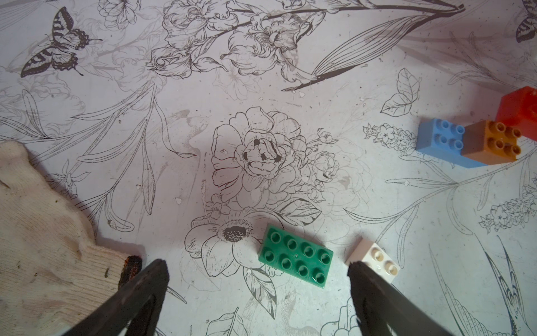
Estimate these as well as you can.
need to line the fingers up with the green brick at column 288, row 252, which way, left or right?
(A) left
(B) right

(B) right

How far must the jaws travel forward to reach the level of the green brick at column 288, row 252?
(A) 5.8 cm
(B) 11.6 cm
(C) 23.2 cm
(D) 46.5 cm

(A) 5.8 cm

How far must the arm move sideways so the gripper is aligned with the blue brick at column 439, row 142?
(A) 18.5 cm left
(B) 18.5 cm right

(B) 18.5 cm right

Checking alignment with the white square brick at column 368, row 252: does the arm go left or right?
(A) left
(B) right

(B) right

wrist camera vertical offset from the tool axis to the blue brick at column 439, row 142

2.0 cm up

How far ahead of the fingertips, in the direction they point, is the blue brick at column 439, row 142?
(A) 6.1 cm
(B) 12.0 cm
(C) 23.4 cm
(D) 45.8 cm

(B) 12.0 cm

